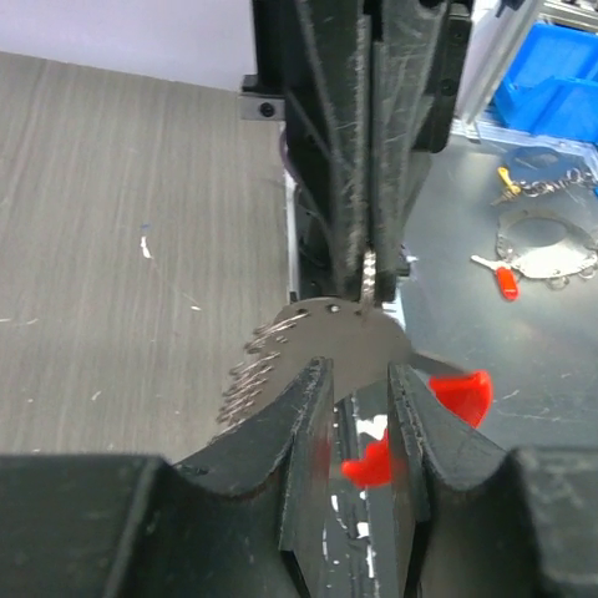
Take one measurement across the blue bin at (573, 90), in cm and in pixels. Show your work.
True size ≈ 18.3 cm
Edges: (566, 137), (590, 34)
Apparent size = √((590 - 566)² + (137 - 34)²) = 106 px
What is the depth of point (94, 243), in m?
0.549
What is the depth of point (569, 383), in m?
0.628
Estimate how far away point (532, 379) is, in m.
0.615
